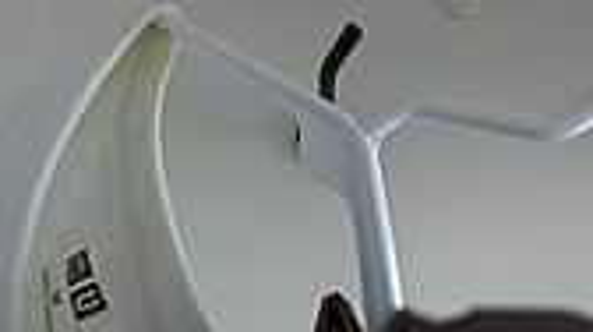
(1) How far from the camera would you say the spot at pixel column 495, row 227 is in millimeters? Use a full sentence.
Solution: In camera coordinates, the spot at pixel column 495, row 227 has a depth of 275 millimeters.
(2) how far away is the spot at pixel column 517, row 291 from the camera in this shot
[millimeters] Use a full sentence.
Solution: In this image, the depth of the spot at pixel column 517, row 291 is roughly 244 millimeters.
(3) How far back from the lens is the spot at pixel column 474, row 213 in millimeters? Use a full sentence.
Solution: Relative to the camera, the spot at pixel column 474, row 213 sits at a depth of 280 millimeters.
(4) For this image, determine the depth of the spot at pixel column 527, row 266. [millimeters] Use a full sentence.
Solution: Measured from the camera, the spot at pixel column 527, row 266 is 254 millimeters away.
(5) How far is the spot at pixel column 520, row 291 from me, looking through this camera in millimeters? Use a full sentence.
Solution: The image puts the spot at pixel column 520, row 291 at a depth of 244 millimeters.
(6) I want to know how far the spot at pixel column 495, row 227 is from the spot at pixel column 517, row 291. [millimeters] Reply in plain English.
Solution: Straight-line distance, the spot at pixel column 495, row 227 to the spot at pixel column 517, row 291: 54 millimeters.
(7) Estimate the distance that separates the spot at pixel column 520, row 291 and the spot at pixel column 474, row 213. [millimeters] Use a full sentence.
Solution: Going straight from the spot at pixel column 520, row 291 to the spot at pixel column 474, row 213 covers 68 millimeters.
